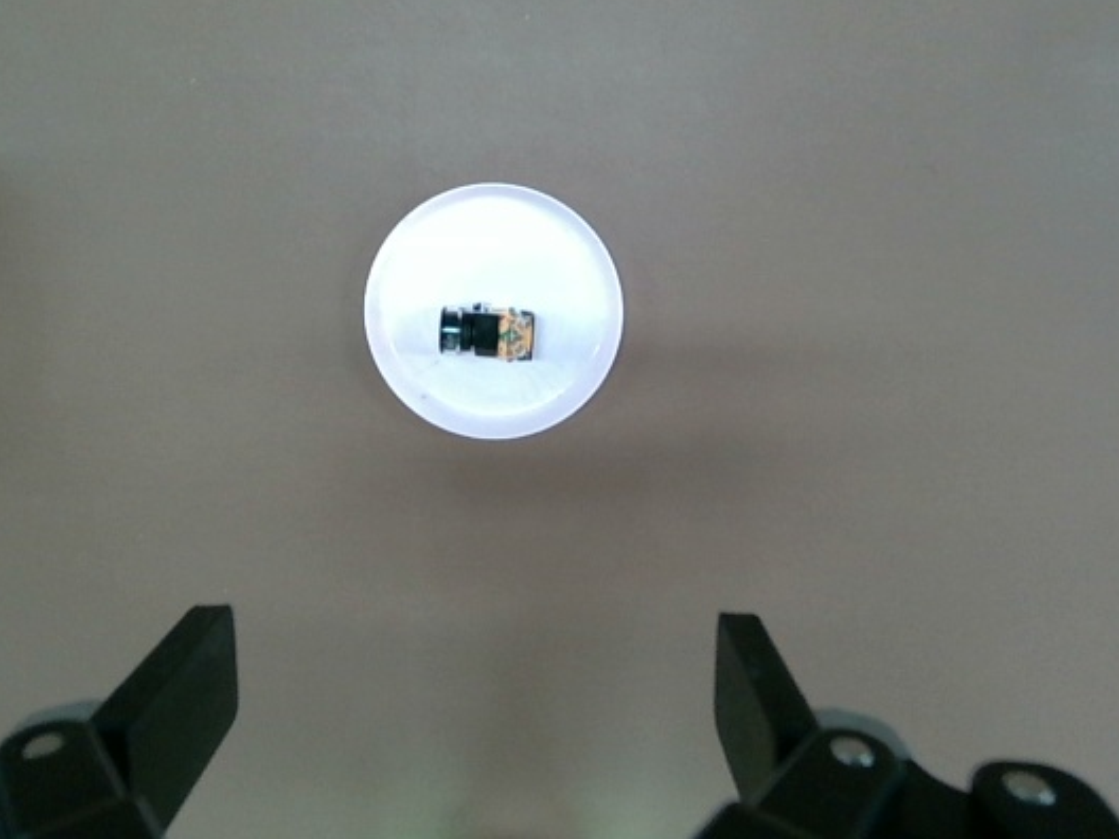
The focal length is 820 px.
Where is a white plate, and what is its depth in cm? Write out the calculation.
Pixel: (496, 244)
Edge pixels: (365, 311), (622, 311)
Size in pixels = 622 - 365 = 257 px
Real size ~ 18.5 cm
Distance from the camera = focal length * real size / size in pixels = 820 * 18.5 / 257 = 59.0 cm
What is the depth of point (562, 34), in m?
0.572
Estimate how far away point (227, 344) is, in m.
0.612
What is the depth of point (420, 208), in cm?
57.8
